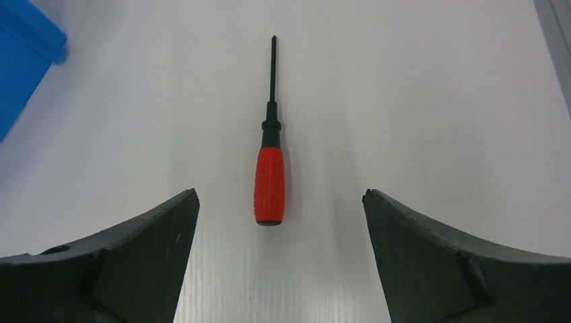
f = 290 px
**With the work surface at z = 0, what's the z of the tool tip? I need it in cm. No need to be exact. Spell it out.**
eight centimetres

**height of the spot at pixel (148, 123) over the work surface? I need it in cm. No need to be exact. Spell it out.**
zero centimetres

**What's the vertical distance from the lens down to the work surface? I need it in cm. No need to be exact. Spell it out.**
twenty-two centimetres

